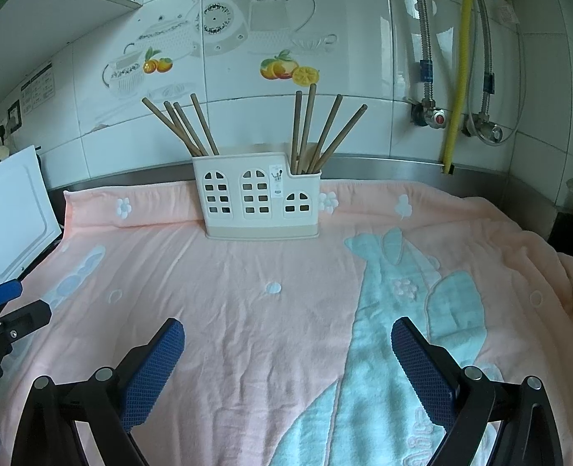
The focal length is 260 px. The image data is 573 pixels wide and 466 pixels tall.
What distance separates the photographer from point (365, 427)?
0.162 m

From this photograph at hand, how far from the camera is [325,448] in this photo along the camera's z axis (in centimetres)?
15.0

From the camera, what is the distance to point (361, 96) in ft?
1.291

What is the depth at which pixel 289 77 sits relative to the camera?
384 millimetres

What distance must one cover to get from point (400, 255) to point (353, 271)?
9.0 centimetres

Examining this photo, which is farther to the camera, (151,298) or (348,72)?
(348,72)

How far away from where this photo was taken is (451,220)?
0.425 metres

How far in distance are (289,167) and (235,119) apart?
0.159 meters

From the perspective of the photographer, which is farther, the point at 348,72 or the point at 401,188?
the point at 401,188

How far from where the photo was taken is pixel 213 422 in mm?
170

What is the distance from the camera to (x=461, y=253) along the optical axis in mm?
355

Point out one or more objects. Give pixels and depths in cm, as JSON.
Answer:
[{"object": "white utensil holder", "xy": [259, 191], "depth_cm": 38.0}]

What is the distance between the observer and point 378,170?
1.418 ft

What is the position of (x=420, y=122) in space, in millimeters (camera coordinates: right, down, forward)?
(244, -207, 397)

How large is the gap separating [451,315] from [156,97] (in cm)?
59.2

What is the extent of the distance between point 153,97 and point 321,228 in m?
0.407

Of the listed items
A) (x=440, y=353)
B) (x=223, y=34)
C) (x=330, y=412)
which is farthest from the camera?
(x=223, y=34)

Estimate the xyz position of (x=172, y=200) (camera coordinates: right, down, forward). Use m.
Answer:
(-0.217, -0.065, 0.455)
